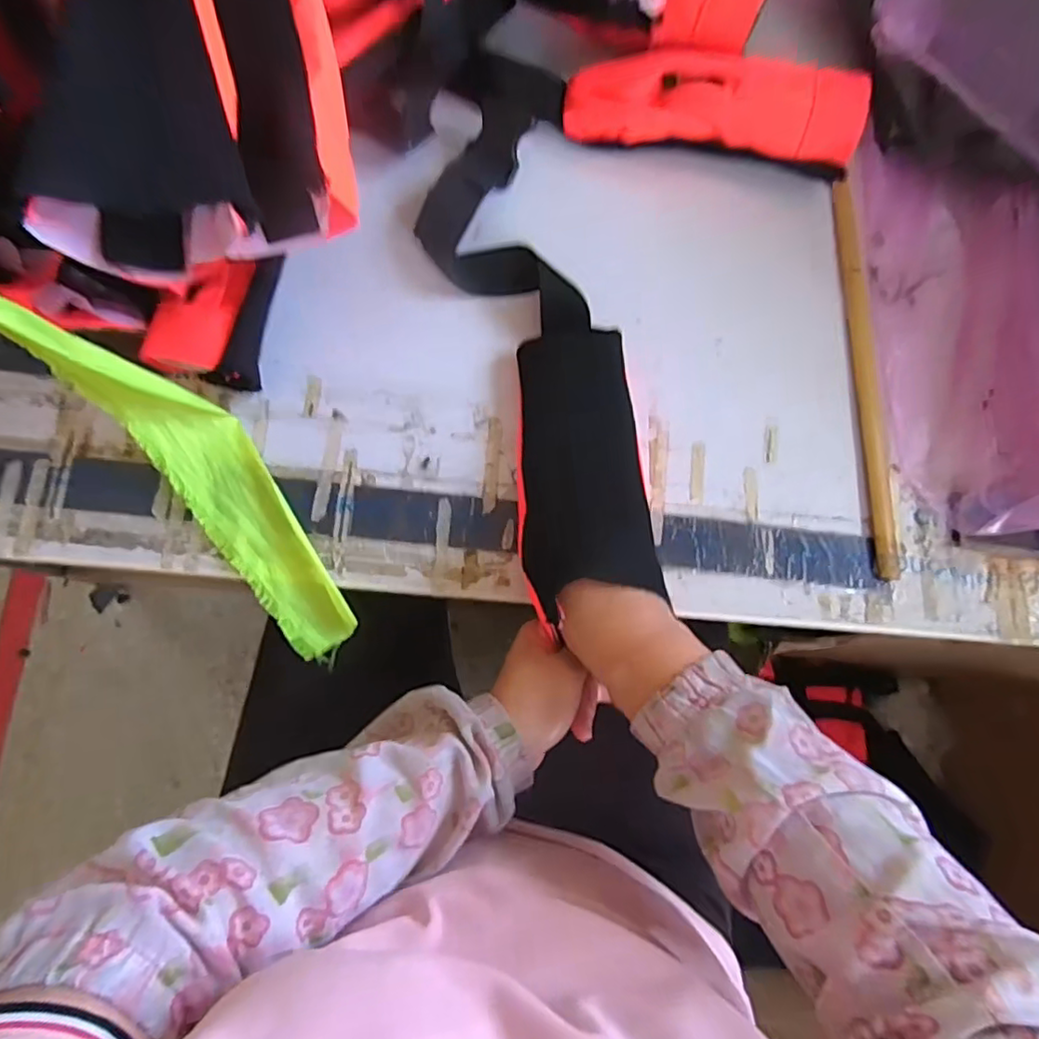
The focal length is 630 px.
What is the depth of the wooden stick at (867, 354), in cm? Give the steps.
Opposite edges: (842, 180), (890, 581)
Physical size ≈ 31.2 cm
Size in pixels = √((890 − 842)² + (581 − 180)²) = 404 px
Depth = focal length × physical size ÷ size in pixels = 630 × 31.2 ÷ 404 = 48.7 cm
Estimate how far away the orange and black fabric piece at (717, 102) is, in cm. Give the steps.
Opposite edges: (565, 88), (868, 119)
Physical size ≈ 23.8 cm
Size in pixels = √((868 − 565)² + (119 − 88)²) = 305 px
Depth = focal length × physical size ÷ size in pixels = 630 × 23.8 ÷ 305 = 49.2 cm
